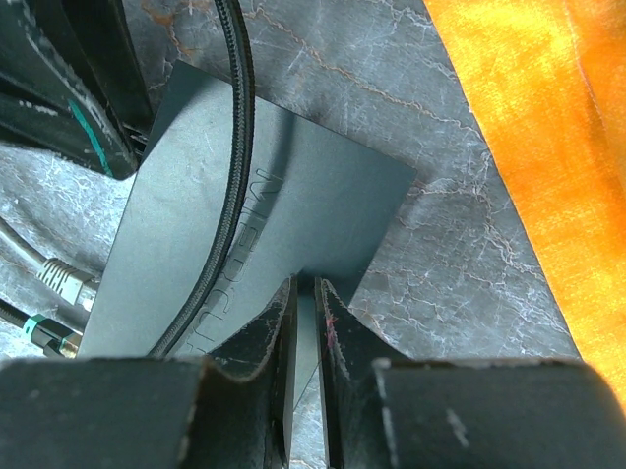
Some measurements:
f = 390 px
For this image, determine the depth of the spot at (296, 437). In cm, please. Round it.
20 cm

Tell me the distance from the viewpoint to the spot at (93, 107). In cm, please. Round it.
12 cm

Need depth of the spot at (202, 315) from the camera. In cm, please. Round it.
16 cm

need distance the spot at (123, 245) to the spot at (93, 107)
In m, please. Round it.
0.06 m

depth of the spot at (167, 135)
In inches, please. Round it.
6 in

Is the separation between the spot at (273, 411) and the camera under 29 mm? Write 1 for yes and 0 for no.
0

